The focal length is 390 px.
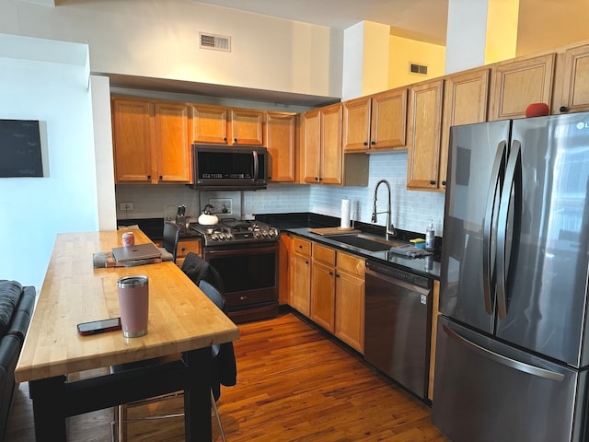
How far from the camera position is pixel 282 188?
184 inches

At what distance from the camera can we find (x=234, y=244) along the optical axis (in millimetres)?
3697

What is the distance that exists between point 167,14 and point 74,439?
308 cm

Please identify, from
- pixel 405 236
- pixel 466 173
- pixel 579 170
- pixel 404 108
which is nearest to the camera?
pixel 579 170

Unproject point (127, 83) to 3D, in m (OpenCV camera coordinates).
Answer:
(-1.49, -1.23, 3.53)

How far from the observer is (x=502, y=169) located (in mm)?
1823

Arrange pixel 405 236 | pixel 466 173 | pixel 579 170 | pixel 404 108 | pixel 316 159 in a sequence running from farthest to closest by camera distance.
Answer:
pixel 316 159 > pixel 405 236 > pixel 404 108 > pixel 466 173 > pixel 579 170

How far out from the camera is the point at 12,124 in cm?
376

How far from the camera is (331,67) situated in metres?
3.93

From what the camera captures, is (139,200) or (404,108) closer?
(404,108)

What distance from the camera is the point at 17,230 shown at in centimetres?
391

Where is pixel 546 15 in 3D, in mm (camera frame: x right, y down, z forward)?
(2184, -1785, 3424)

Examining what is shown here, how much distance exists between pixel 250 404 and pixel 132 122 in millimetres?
2589

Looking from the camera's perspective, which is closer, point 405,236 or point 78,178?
point 405,236

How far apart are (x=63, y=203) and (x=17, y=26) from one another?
1746mm

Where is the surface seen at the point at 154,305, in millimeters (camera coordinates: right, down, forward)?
(-549, 330, 1544)

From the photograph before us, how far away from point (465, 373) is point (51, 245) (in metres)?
3.97

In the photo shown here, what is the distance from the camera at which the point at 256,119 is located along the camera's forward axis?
13.4ft

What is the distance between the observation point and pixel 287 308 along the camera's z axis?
4.24m

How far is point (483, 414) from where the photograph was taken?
77.5 inches

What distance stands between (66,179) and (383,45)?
343cm

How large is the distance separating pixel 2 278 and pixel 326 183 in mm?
3304

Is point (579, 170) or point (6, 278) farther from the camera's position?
point (6, 278)
